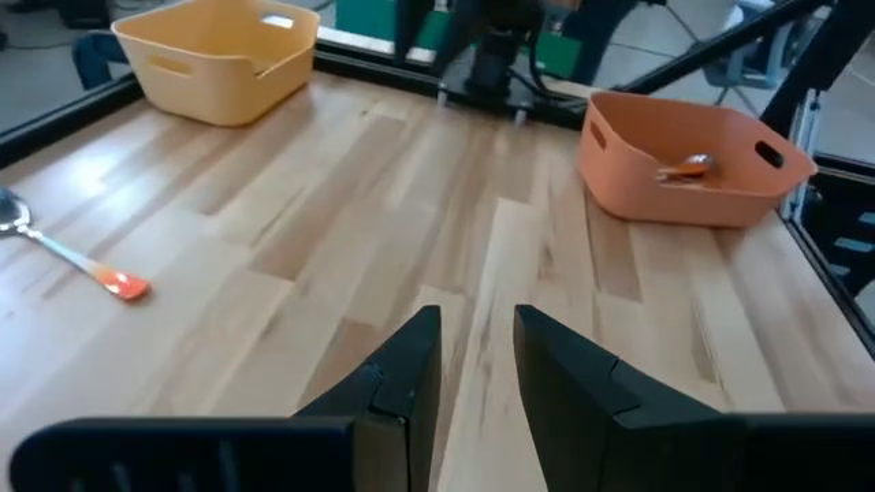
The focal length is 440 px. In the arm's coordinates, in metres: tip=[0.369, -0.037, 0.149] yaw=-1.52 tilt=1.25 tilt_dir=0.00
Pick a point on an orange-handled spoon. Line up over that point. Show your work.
Orange-handled spoon: at (71, 256)
Going straight down, the gripper lands: below the image
Offset right in the image ≈ -0.250 m
Offset up in the image ≈ 0.163 m
Image right, in the arm's axes = (cos(yaw), sin(yaw)) = (cos(-1.52), sin(-1.52)) = (0.051, -0.999)
Image up, in the arm's axes = (-sin(yaw), cos(yaw)) = (0.999, 0.051)
Move = offset right * image right + offset up * image up = -0.250 * (0.051, -0.999) + 0.163 * (0.999, 0.051) = (0.150, 0.258) m
New position = tip + move = (0.369, -0.037) + (0.150, 0.258) = (0.519, 0.221) m
Distance to move = sqrt(0.150^2 + 0.258^2) = 0.298 m
Lined up before moving (within 0.02 m)? 0.298 >= 0.02, so no
